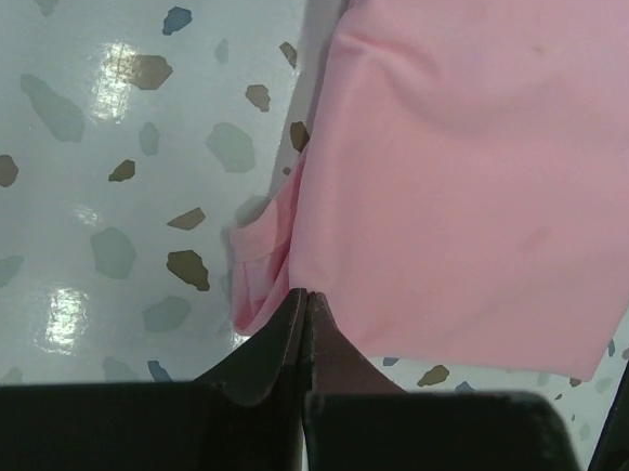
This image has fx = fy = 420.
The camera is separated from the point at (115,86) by 0.15 m.
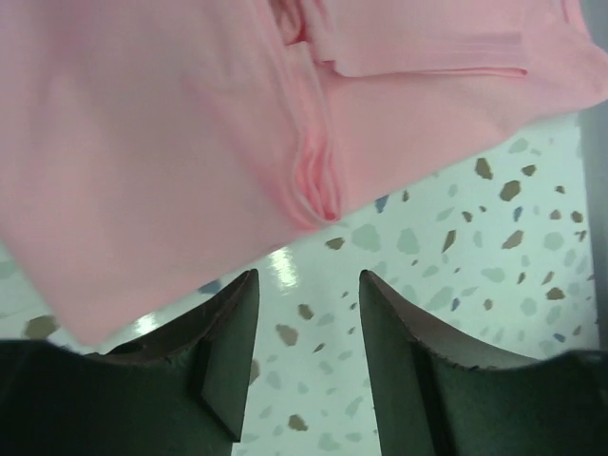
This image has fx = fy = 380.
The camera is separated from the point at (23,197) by 0.20 m.
